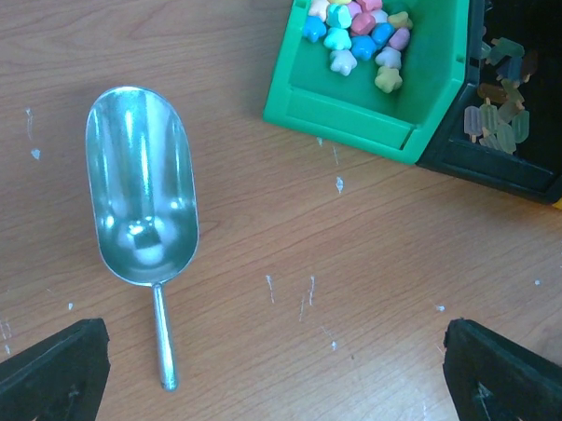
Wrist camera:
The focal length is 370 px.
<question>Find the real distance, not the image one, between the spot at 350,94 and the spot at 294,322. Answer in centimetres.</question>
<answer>19.1 cm</answer>
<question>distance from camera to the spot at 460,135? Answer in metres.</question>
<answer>0.321 m</answer>
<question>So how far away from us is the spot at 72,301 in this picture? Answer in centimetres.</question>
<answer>22.7 cm</answer>
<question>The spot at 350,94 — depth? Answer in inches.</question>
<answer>12.1 in</answer>
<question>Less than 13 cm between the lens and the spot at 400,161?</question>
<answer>no</answer>
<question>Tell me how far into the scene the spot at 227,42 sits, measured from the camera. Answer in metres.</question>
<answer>0.301 m</answer>
